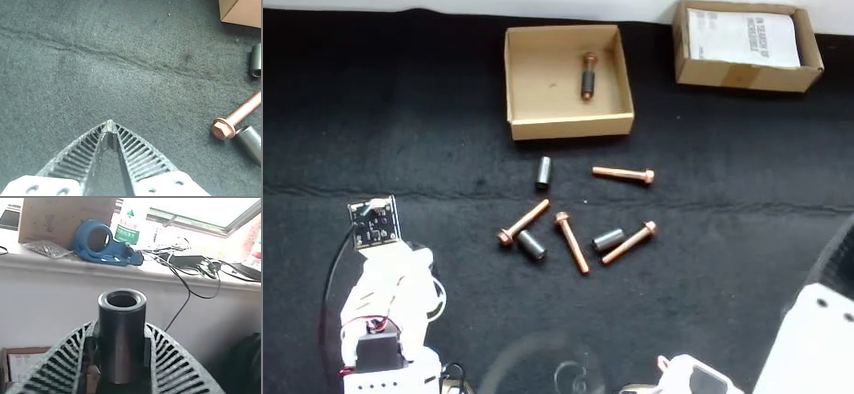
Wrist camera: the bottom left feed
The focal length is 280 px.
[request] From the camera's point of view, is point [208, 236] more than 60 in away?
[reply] no
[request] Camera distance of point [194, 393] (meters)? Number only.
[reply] 0.091
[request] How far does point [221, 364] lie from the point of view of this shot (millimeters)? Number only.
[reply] 981
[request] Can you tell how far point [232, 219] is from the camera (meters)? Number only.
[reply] 1.068
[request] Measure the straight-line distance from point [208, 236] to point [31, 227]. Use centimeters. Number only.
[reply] 71.1
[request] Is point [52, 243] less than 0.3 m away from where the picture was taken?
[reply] no
